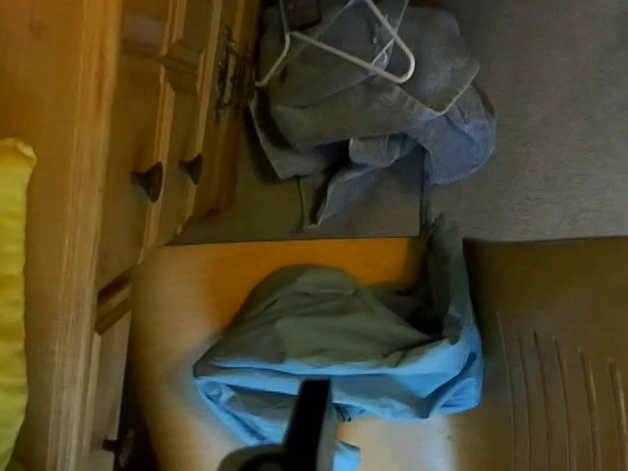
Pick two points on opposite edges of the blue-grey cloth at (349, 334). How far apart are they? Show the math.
Real size ≈ 29.2 cm
Edge pixels: (196, 365), (472, 311)
Size in pixels = sqrt((472 - 196)^2 + (365 - 311)^2) = 281 px
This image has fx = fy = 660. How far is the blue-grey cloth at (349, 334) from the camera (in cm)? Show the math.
Depth = focal length * real size / size in pixels = 660 * 29.2 / 281 = 68.6 cm
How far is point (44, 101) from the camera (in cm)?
37.8
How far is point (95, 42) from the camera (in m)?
0.379
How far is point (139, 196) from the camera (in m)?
0.520
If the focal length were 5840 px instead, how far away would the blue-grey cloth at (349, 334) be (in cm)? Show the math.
Depth = focal length * real size / size in pixels = 5840 * 29.2 / 281 = 606.9 cm
